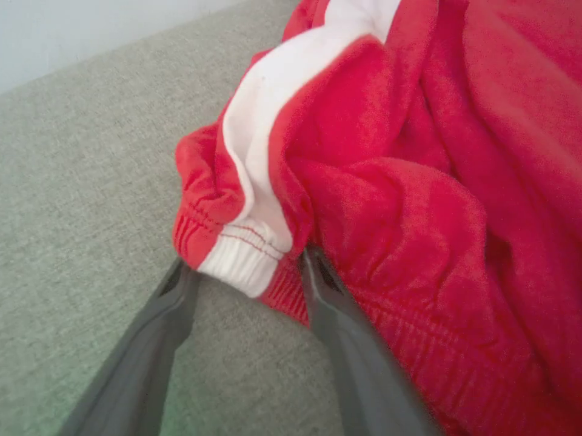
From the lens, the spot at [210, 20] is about 7 in away.
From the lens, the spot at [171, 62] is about 6 in away.
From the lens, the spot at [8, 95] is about 5 in away.
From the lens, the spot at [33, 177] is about 4 in away.
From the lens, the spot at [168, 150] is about 5 in away.
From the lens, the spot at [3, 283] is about 3 in away.
